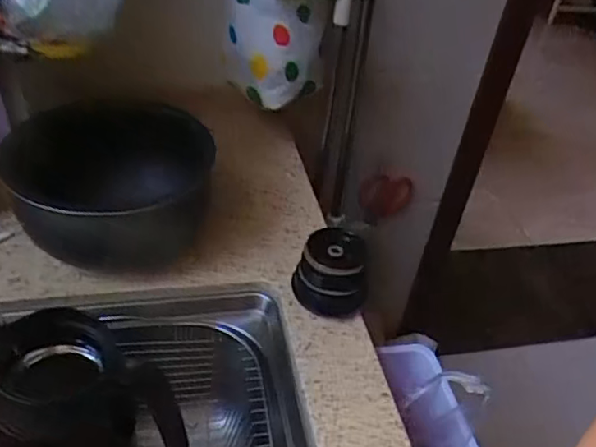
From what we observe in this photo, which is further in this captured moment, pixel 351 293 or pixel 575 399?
pixel 575 399

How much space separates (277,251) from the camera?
0.711m

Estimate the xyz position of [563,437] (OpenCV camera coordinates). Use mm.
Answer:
(709, 571, 1540)

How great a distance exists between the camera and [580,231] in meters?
1.857

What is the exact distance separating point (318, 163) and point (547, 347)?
0.926 m

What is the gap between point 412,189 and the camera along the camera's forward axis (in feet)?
3.818

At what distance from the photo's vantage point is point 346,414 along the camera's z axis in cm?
55.5

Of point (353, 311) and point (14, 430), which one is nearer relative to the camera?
point (14, 430)

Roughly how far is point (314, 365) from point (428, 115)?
2.280ft

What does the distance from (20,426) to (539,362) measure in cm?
136.6

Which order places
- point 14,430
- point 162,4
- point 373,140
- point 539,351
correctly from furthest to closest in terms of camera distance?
point 539,351
point 373,140
point 162,4
point 14,430

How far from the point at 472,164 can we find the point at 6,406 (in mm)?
882

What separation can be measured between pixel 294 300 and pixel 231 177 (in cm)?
22.3

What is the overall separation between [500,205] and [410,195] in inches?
26.87

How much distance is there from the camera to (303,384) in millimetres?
580

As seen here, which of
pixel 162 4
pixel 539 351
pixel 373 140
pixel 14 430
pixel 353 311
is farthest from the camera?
pixel 539 351

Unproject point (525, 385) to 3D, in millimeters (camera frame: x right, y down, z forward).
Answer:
(613, 436, 1552)

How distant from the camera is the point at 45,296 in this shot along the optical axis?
2.061ft

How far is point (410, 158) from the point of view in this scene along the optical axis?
1308mm

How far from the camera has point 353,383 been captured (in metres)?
0.584

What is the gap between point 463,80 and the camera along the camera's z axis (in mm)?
1074

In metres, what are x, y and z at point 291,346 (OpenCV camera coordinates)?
(-0.007, 0.132, 0.622)

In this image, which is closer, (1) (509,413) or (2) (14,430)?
(2) (14,430)
